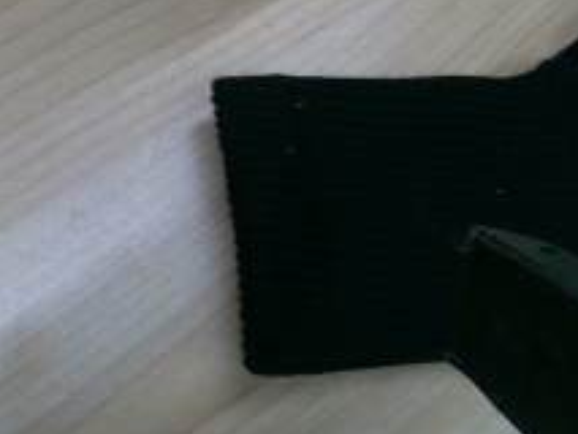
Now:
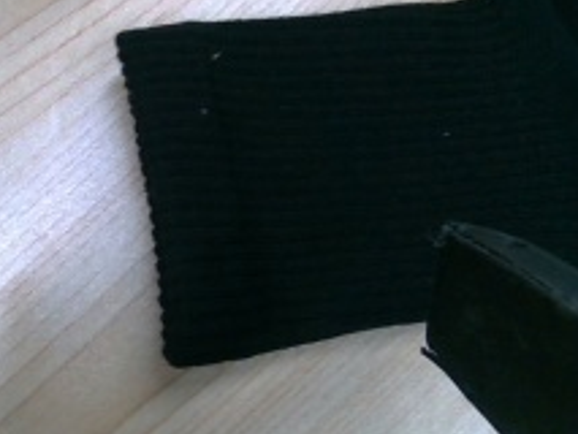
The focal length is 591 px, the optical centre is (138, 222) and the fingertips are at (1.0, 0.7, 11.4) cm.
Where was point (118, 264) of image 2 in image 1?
[197, 284]
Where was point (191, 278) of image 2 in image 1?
[274, 294]
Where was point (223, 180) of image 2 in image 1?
[303, 213]
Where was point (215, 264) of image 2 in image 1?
[293, 286]
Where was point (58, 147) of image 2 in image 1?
[149, 175]
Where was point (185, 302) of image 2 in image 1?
[267, 316]
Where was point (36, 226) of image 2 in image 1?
[125, 243]
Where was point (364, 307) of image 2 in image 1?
[423, 340]
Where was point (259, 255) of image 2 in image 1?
[333, 281]
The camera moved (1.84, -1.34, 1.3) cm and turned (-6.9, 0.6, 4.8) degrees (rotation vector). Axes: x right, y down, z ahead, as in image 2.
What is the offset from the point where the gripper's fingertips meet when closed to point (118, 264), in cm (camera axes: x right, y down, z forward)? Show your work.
In image 1: (197, 284)
Lens distortion: small
Corrected for the turn = (197, 284) rotated by (6.9, -0.6, -4.8) degrees = (192, 208)
Shift in x = 192 - 118 = 74 px
Pixels from centre = 192 - 138 = 54 px
Depth = (focal length × move right - pixels from centre × move ahead) / shift = (591 × 1.84 - 54 × 1.3) / 74 = (1087.44 - 70.2) / 74 = 1017.24 / 74 = 13.7 cm
Right of the camera = (x - centre x) × depth / focal length = (118 - 138) × 13.7 / 591 = -0.5 cm
Down from the camera = (y - centre y) × depth / focal length = (264 - 222) × 13.7 / 591 = 1.0 cm
From the fingertips = (right, down, depth) - fingertips = (-0.5, 1.0, 13.7) - (1.0, 0.7, 11.4) = (-1.5, 0.3, 2.3) cm
Would closing now pinch that exact spot? no
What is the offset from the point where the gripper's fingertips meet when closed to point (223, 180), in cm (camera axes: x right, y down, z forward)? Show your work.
In image 1: (303, 213)
Lens distortion: small
Corrected for the turn = (303, 213) rotated by (6.9, -0.6, -4.8) degrees = (294, 128)
Shift in x = 294 - 223 = 71 px
Pixels from centre = 294 - 138 = 156 px
Depth = (focal length × move right - pixels from centre × move ahead) / shift = (591 × 1.84 - 156 × 1.3) / 71 = (1087.44 - 202.8) / 71 = 884.64 / 71 = 12.5 cm
Right of the camera = (x - centre x) × depth / focal length = (223 - 138) × 12.5 / 591 = 1.8 cm
Down from the camera = (y - centre y) × depth / focal length = (180 - 222) × 12.5 / 591 = -0.9 cm
From the fingertips = (right, down, depth) - fingertips = (1.8, -0.9, 12.5) - (1.0, 0.7, 11.4) = (0.8, -1.6, 1.1) cm
Would closing now pinch that exact spot? no
